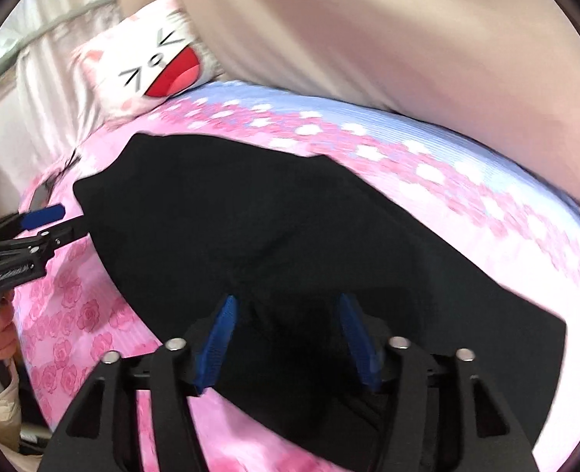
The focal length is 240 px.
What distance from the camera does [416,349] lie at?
65 millimetres

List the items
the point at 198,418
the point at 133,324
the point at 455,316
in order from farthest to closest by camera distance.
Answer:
the point at 133,324 → the point at 455,316 → the point at 198,418

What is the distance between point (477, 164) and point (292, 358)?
387 mm

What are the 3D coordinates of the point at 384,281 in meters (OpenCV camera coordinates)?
(0.068, 0.032, 0.158)

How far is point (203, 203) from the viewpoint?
8.95 inches

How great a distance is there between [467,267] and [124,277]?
31.5 cm

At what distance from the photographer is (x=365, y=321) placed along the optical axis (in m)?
0.09

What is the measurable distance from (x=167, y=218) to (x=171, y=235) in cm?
2.5

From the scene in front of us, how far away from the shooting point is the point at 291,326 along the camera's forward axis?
147 mm

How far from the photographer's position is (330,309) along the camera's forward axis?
0.15m

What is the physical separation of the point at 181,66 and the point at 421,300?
0.71 m

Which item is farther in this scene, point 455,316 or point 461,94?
point 461,94

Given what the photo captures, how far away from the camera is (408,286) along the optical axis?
154 mm

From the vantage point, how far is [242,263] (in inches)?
7.22

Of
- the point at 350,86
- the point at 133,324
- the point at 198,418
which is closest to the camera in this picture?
the point at 198,418

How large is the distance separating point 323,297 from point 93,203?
12.69 inches

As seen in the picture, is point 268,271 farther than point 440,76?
No

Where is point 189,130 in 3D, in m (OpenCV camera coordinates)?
(-0.188, -0.197, 0.383)

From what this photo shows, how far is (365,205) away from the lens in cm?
20.0

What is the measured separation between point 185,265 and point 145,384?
0.460 ft

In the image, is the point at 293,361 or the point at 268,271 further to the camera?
the point at 268,271

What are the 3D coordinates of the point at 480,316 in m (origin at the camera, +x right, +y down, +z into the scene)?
(0.156, 0.065, 0.138)

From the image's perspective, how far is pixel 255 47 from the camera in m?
0.39
